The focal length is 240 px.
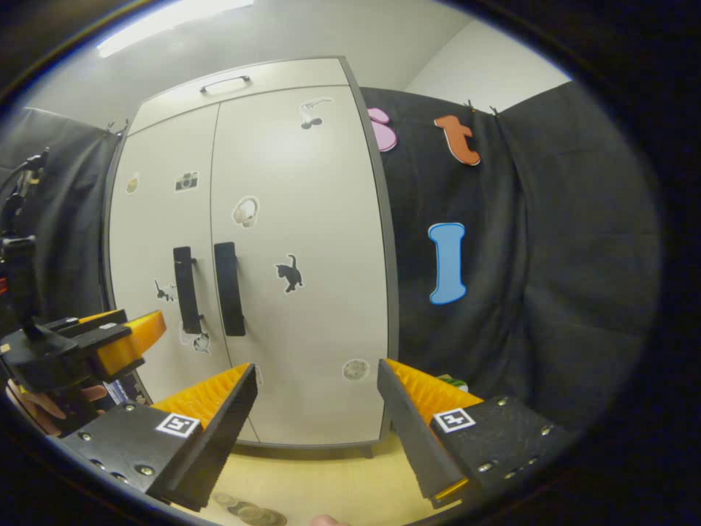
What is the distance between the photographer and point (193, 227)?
0.988 ft

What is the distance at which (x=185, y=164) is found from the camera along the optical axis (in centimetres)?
29.4

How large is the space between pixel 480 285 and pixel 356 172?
2.192 feet

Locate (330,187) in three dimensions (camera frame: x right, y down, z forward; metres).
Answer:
(-0.026, -0.123, 0.319)

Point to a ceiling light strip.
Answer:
(174, 18)

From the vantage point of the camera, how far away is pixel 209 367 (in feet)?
1.02

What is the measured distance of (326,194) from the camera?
319 millimetres

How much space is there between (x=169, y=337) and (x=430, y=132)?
1018 millimetres

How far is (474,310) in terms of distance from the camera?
74.7cm

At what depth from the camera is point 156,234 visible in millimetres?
292

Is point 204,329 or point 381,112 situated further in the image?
point 381,112

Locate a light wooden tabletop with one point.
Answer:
[312,482]

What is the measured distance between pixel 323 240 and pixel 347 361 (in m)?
0.21

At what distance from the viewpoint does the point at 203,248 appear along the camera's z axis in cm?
30.5

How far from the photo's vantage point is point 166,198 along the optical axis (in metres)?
0.29

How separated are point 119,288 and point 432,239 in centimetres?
85.0

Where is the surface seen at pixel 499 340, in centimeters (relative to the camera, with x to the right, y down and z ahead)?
(62.9, 34.3, 76.6)

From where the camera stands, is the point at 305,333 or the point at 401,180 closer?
the point at 305,333
